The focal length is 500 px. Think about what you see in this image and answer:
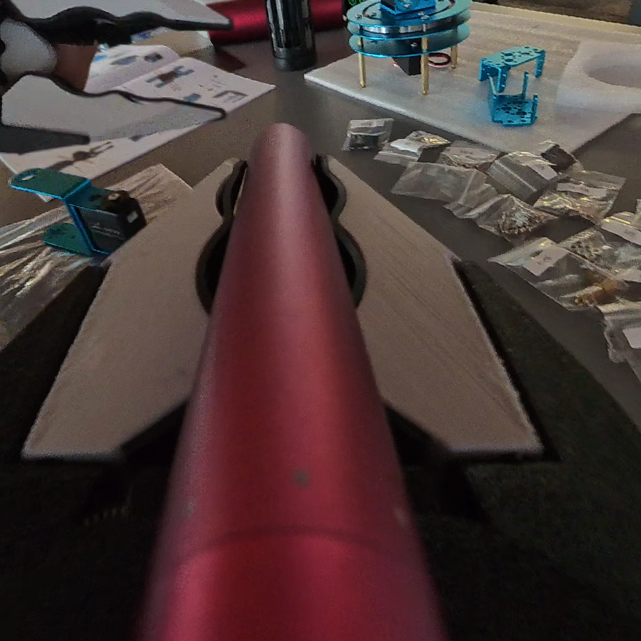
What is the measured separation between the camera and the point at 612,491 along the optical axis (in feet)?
0.219

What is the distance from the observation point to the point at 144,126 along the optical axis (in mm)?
214

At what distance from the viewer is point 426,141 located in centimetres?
39.9

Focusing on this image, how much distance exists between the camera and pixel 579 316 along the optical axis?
0.276m

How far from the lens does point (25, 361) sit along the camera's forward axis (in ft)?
0.246

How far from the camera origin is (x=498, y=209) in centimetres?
33.6

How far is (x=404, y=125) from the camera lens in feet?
1.432

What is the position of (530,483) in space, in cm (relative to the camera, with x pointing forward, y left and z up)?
(6.7, -2.5, -1.8)

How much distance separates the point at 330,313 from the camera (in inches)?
2.70

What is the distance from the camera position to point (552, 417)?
73mm

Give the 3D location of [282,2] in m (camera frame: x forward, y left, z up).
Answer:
(0.506, 0.045, 0.372)

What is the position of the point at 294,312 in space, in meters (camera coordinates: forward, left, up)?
(0.067, 0.004, 0.002)
